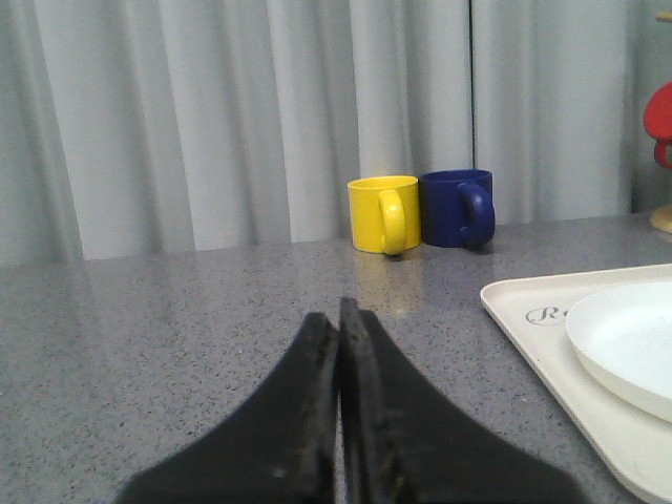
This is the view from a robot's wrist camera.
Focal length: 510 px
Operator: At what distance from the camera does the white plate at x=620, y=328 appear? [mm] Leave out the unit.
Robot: 374
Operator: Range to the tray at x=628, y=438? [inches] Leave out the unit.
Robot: 10.4
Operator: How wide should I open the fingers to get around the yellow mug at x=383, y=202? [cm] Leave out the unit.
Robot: 8.4
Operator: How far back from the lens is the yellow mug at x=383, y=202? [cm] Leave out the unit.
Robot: 59.0
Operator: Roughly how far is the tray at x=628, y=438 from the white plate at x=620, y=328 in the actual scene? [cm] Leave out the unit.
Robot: 12.7
